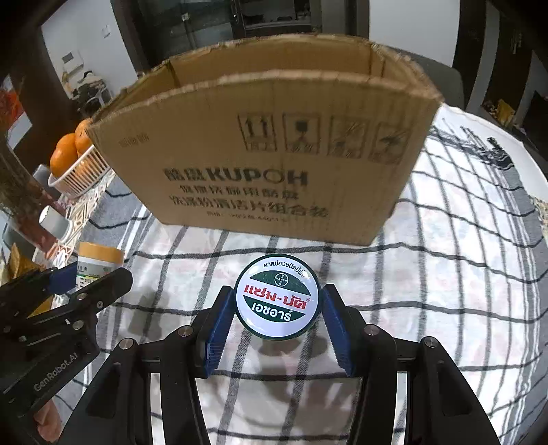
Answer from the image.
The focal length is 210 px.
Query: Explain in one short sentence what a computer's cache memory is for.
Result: Cache memory keeps frequently used data close to the processor so that it can be reached faster.
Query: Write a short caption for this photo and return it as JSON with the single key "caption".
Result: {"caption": "A blue-fingered gripper holds a round labelled tin in front of a cardboard box"}
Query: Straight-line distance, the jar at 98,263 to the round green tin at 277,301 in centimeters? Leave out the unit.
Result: 11.9
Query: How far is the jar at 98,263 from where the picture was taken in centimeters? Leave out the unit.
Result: 10.1
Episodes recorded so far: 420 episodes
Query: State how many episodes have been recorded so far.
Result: 420 episodes
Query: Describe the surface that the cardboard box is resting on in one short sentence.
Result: The box rests on a table covered with a white cloth with a dark checked pattern.
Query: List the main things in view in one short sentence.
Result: There is an open cardboard box, a round tin with a green and white label, a black gripper with blue fingertips, and a white basket of orange fruit.
